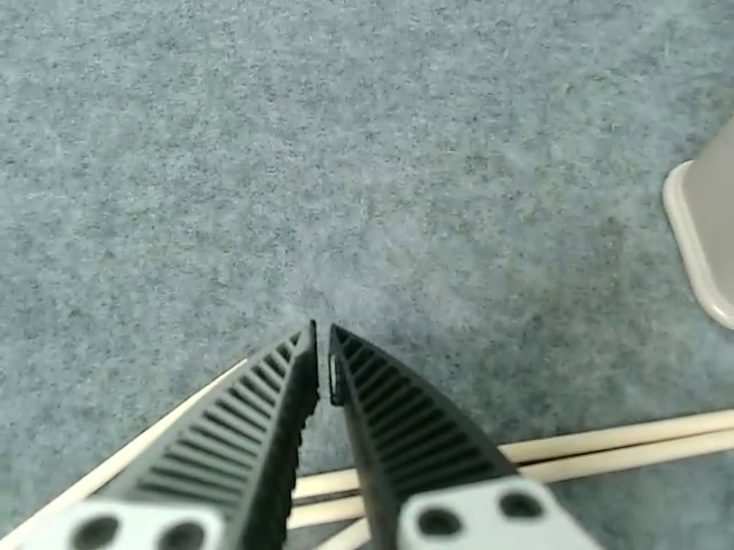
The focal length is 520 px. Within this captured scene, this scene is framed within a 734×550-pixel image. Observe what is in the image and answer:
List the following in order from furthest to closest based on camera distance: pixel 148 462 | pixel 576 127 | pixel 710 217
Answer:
pixel 576 127 → pixel 710 217 → pixel 148 462

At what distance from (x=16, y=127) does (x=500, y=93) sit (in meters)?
0.213

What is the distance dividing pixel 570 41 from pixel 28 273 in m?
0.248

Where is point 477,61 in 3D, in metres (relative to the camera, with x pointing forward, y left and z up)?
(0.234, -0.050, 0.097)

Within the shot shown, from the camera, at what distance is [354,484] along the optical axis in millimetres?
161

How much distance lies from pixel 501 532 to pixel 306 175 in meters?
0.168

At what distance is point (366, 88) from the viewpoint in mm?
230

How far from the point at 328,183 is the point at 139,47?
4.79 inches

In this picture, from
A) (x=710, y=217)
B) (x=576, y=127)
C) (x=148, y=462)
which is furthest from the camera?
(x=576, y=127)

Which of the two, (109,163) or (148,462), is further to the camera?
(109,163)

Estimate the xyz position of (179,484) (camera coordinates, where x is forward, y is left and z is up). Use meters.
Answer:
(0.078, 0.028, -0.031)

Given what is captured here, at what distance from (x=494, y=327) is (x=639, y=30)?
0.533 ft

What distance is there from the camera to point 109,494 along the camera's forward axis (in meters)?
0.076

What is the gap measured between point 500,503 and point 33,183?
22.3cm

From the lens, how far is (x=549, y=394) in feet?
0.563

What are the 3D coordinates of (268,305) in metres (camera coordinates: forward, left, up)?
(0.189, 0.035, -0.011)

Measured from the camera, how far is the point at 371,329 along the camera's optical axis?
0.603ft

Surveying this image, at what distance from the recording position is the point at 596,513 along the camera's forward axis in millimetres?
157

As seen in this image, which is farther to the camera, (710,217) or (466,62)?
(466,62)

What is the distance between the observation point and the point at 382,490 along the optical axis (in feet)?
0.255

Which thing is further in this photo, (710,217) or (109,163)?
(109,163)

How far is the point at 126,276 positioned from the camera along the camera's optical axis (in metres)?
0.196

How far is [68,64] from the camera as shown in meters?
0.243
